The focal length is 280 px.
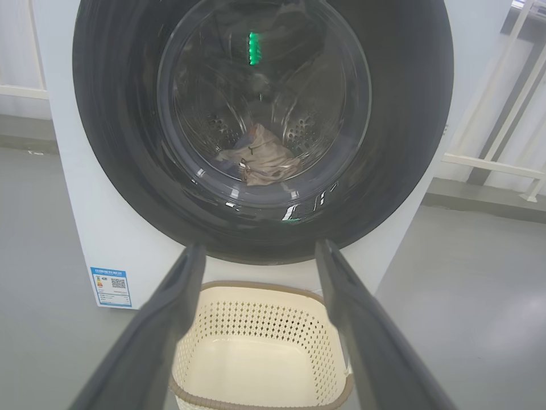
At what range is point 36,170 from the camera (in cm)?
107.9

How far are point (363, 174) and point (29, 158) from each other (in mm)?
1405

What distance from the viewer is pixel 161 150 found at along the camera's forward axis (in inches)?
16.30

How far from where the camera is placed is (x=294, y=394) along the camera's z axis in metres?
0.505

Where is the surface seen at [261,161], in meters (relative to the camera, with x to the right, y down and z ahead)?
(-0.021, -0.081, 0.533)

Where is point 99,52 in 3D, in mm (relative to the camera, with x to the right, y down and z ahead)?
(-204, -180, 326)

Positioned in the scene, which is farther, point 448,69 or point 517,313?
point 517,313

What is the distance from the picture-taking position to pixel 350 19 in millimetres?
338

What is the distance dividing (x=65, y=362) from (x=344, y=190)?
0.593m

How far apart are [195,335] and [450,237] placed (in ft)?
3.625

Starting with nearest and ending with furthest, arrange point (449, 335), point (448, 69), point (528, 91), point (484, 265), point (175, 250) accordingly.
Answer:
1. point (448, 69)
2. point (175, 250)
3. point (449, 335)
4. point (484, 265)
5. point (528, 91)

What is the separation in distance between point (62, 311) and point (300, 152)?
609mm

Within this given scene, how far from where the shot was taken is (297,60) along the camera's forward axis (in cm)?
39.4

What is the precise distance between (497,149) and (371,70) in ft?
5.118

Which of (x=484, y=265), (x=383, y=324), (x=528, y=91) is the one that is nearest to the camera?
(x=383, y=324)

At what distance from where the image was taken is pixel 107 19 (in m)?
0.314

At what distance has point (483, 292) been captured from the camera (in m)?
0.877

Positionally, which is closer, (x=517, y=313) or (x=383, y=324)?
(x=383, y=324)

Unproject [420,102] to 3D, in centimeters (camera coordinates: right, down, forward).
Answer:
(19.3, -13.2, 36.6)

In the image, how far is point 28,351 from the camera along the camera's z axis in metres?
0.489

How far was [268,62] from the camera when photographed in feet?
1.303

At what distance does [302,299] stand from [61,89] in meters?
0.531

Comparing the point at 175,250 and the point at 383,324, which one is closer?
the point at 383,324
